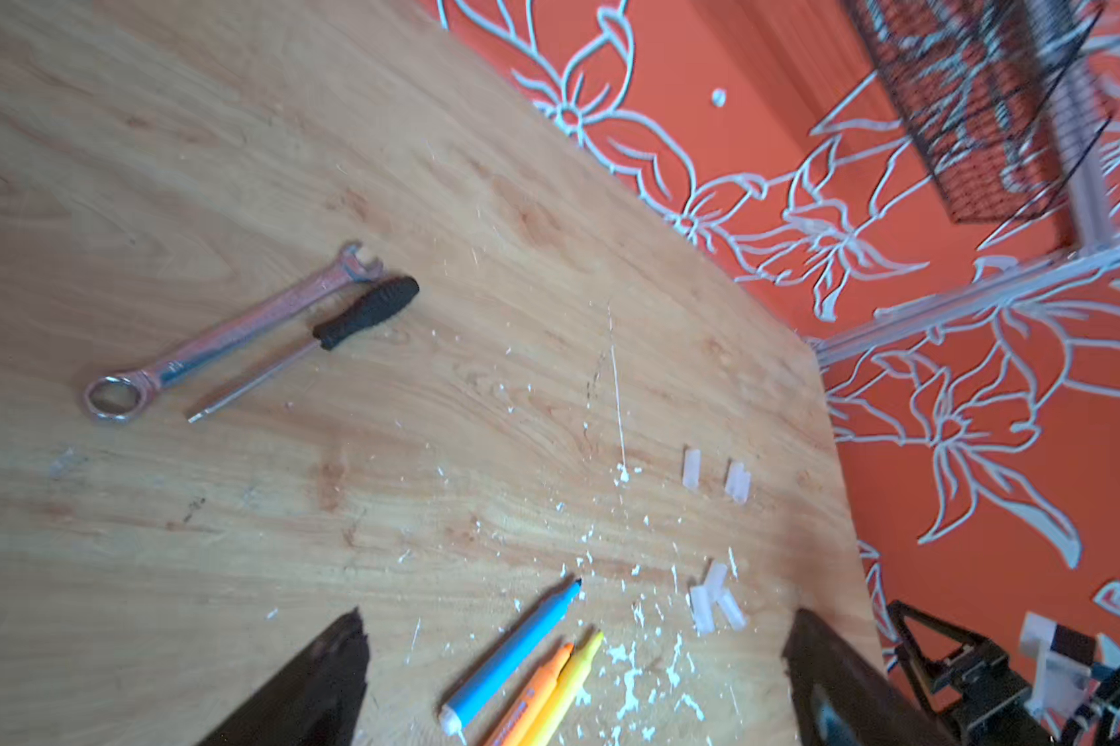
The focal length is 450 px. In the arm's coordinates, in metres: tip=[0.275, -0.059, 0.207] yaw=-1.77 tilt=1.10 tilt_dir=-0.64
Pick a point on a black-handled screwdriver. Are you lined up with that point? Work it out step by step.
Black-handled screwdriver: pixel (375, 307)
Where the gripper would land, going straight down: (321, 634)
Offset right in the picture ≈ -0.011 m (measured parallel to the ground, though from here the point appears right of the landing spot)
Offset up in the picture ≈ 0.173 m
Picture right, in the arm's axes = (cos(yaw), sin(yaw)) = (cos(-1.77), sin(-1.77)) = (-0.198, -0.980)
Picture up, in the arm's axes = (-sin(yaw), cos(yaw)) = (0.980, -0.198)
Move = offset right × picture right + offset up × picture up = -0.011 × (-0.198, -0.980) + 0.173 × (0.980, -0.198) = (0.172, -0.023) m
Goal = tip + move = (0.275, -0.059) + (0.172, -0.023) = (0.447, -0.082) m
Length of the move = √(0.172² + (-0.023)²) = 0.174 m
Lined up (within 0.02 m)? 0.174 ≥ 0.02, so no
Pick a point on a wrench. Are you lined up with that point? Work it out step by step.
Wrench: pixel (119, 395)
Where the gripper would land, going straight down: (321, 634)
Offset right in the picture ≈ -0.107 m
Offset up in the picture ≈ 0.092 m
Picture right, in the arm's axes = (cos(yaw), sin(yaw)) = (cos(-1.77), sin(-1.77)) = (-0.198, -0.980)
Picture up, in the arm's axes = (-sin(yaw), cos(yaw)) = (0.980, -0.198)
Move = offset right × picture right + offset up × picture up = -0.107 × (-0.198, -0.980) + 0.092 × (0.980, -0.198) = (0.111, 0.087) m
Goal = tip + move = (0.275, -0.059) + (0.111, 0.087) = (0.386, 0.028) m
Length of the move = √(0.111² + 0.087²) = 0.141 m
Lined up (within 0.02 m)? 0.141 ≥ 0.02, so no
